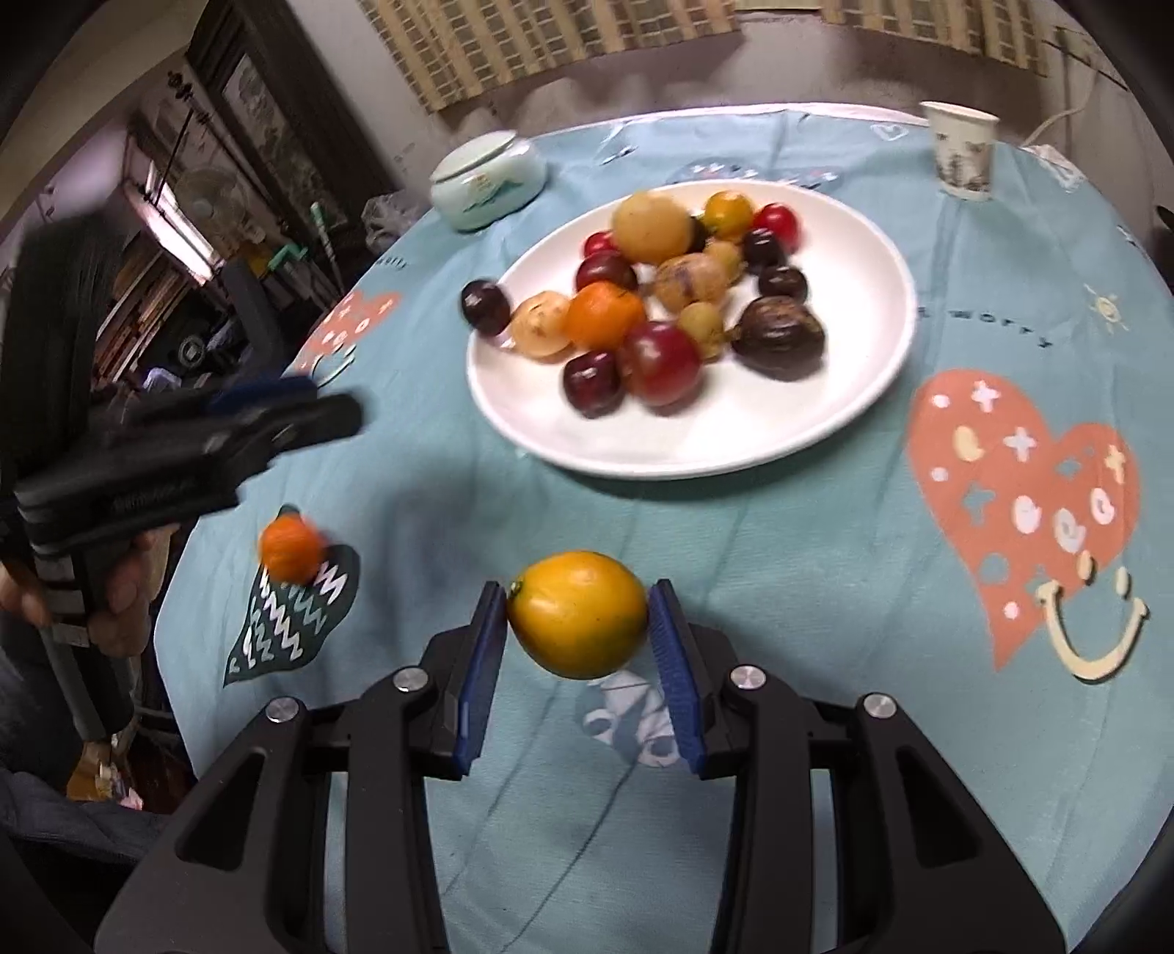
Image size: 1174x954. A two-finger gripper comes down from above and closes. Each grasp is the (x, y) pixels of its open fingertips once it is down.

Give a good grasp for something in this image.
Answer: [[286, 602], [324, 516]]

